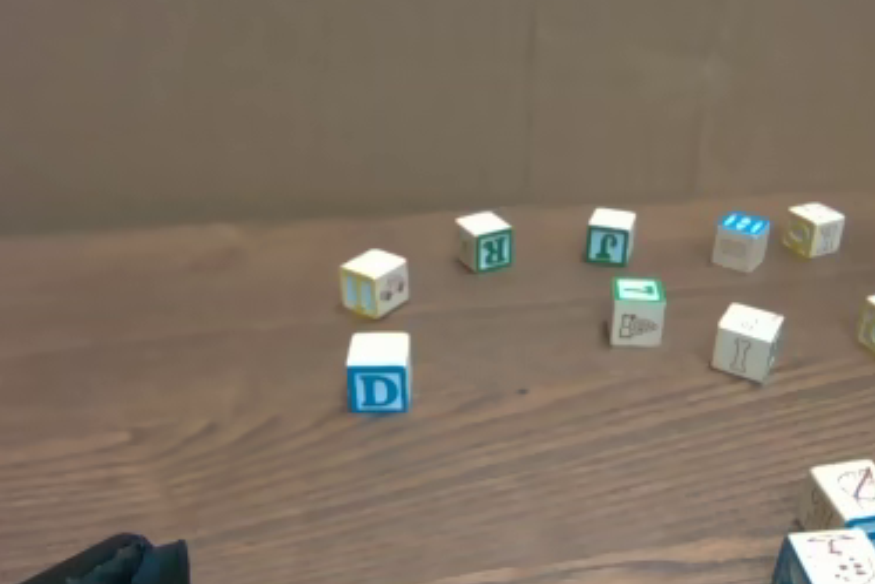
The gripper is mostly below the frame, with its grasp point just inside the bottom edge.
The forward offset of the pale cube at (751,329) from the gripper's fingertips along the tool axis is 0.301 m.
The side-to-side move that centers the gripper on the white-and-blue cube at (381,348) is 0.079 m to the left.
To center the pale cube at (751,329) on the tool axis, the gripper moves 0.117 m to the right and 0.120 m down.
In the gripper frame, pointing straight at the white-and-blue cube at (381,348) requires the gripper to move down.
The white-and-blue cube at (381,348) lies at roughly 0.387 m from the camera.
